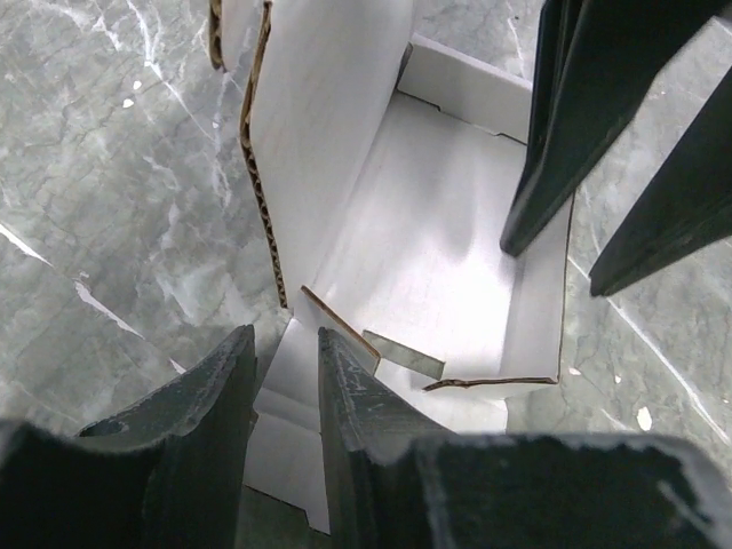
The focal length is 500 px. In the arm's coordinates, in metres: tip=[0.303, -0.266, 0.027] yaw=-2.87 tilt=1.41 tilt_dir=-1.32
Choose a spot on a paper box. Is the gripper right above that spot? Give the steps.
Paper box: pixel (387, 120)
Going straight down, the gripper lands at: (280, 352)
Offset right in the picture ≈ 0.041 m
Offset up in the picture ≈ 0.108 m
Picture right, in the arm's axes = (cos(yaw), sin(yaw)) = (cos(-2.87), sin(-2.87)) = (-0.963, -0.268)
Picture up, in the arm's axes = (-sin(yaw), cos(yaw)) = (0.268, -0.963)
Move = offset right × picture right + offset up × picture up = 0.041 × (-0.963, -0.268) + 0.108 × (0.268, -0.963) = (-0.011, -0.115) m
New position = tip + move = (0.303, -0.266) + (-0.011, -0.115) = (0.292, -0.381) m
Length of the move = √((-0.011)² + (-0.115)²) = 0.116 m
Lined up (within 0.02 m)? 0.116 ≥ 0.02, so no
